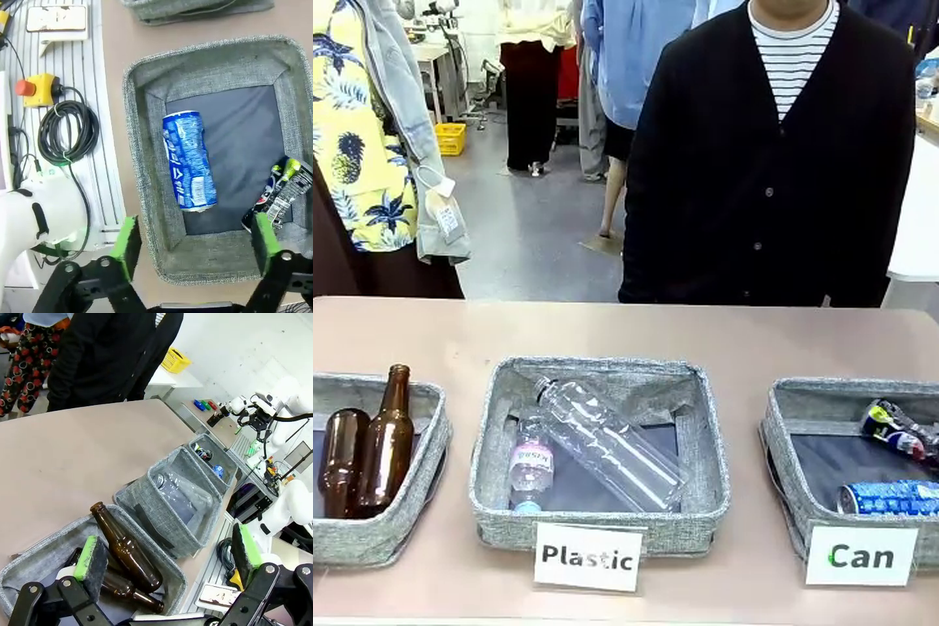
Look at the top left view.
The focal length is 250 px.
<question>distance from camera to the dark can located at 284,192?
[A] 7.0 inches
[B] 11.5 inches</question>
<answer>[B] 11.5 inches</answer>
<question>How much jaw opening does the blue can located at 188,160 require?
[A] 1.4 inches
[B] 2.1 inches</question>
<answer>[B] 2.1 inches</answer>
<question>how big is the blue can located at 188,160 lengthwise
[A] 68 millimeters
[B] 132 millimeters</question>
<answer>[B] 132 millimeters</answer>
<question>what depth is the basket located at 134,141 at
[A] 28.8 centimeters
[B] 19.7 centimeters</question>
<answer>[A] 28.8 centimeters</answer>
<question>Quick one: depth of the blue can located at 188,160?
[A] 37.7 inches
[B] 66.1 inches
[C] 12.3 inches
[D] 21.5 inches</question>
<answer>[C] 12.3 inches</answer>
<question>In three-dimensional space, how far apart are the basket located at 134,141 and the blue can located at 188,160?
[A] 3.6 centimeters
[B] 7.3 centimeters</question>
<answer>[B] 7.3 centimeters</answer>
